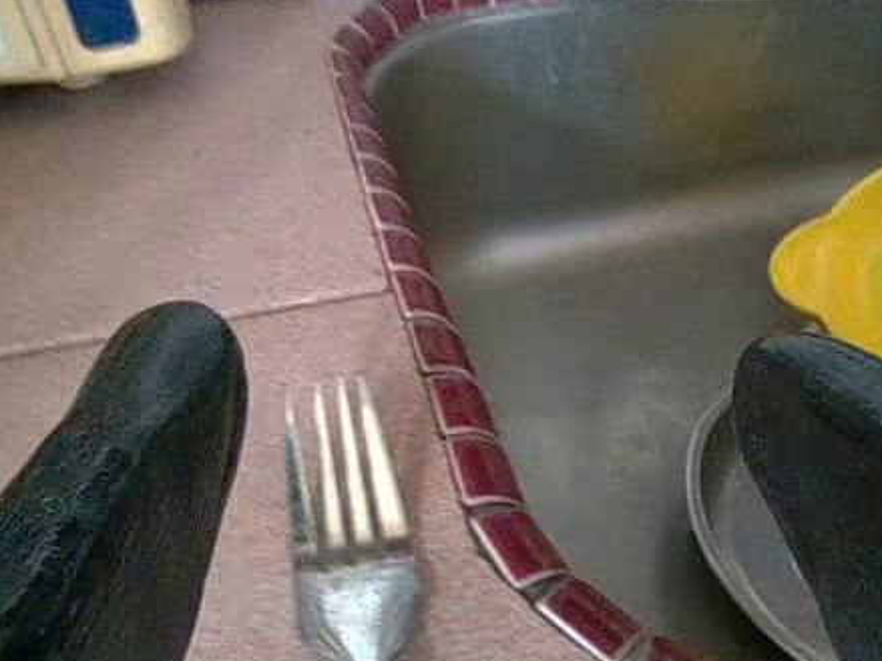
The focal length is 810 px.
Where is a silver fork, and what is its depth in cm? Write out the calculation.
Pixel: (354, 563)
Opposite edges: (296, 603), (418, 594)
Size in the image = √((418 - 296)² + (603 - 594)²) = 122 px
Physical size ≈ 2.4 cm
Distance = focal length × physical size / size in the image = 810 × 2.4 / 122 = 15.9 cm
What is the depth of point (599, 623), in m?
0.154
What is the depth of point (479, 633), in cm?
15.5
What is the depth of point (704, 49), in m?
0.399
